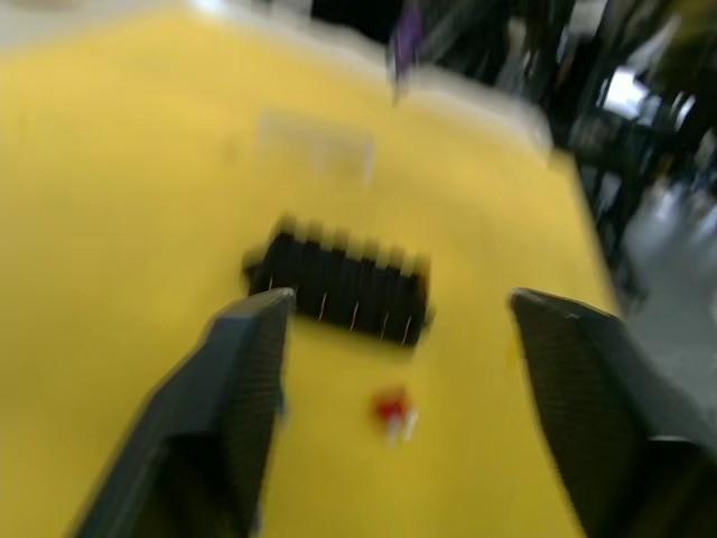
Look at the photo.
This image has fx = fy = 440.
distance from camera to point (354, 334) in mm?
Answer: 241 millimeters
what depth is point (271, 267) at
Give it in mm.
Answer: 229 millimeters
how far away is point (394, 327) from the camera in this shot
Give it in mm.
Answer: 229 millimeters
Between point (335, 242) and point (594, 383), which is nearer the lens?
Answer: Point (594, 383)
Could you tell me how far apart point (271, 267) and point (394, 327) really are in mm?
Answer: 70 millimeters
